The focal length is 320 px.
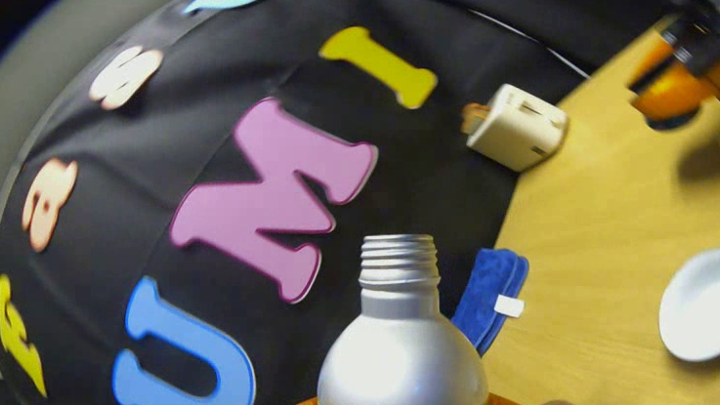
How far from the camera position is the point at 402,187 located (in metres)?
0.620

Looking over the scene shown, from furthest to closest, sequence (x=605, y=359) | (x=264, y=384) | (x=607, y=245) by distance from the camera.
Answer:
(x=264, y=384)
(x=607, y=245)
(x=605, y=359)

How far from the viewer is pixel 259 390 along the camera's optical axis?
444 mm

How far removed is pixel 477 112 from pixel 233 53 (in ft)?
2.028

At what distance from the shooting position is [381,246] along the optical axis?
10.4 cm

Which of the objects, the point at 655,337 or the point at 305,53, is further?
the point at 305,53

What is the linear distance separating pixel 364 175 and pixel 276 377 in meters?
0.458

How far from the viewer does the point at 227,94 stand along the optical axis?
62.9cm

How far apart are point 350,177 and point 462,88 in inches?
15.55

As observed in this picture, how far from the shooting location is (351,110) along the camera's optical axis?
0.651 meters

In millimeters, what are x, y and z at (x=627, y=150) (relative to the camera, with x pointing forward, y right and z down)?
(325, 375, -108)

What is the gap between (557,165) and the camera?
556mm

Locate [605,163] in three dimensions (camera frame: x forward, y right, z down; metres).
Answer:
(0.378, 0.375, -0.090)

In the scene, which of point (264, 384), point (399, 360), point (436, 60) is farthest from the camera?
point (436, 60)

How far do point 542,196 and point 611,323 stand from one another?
37.8 cm

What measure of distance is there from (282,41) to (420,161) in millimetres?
499

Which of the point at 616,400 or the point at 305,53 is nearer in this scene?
the point at 616,400

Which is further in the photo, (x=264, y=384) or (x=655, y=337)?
(x=264, y=384)

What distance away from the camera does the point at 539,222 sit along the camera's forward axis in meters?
0.502

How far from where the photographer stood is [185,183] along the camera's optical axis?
0.552 metres

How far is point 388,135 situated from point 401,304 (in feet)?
1.937

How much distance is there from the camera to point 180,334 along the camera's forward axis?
18.09 inches

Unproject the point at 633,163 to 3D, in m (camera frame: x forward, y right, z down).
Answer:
(0.301, 0.360, -0.082)
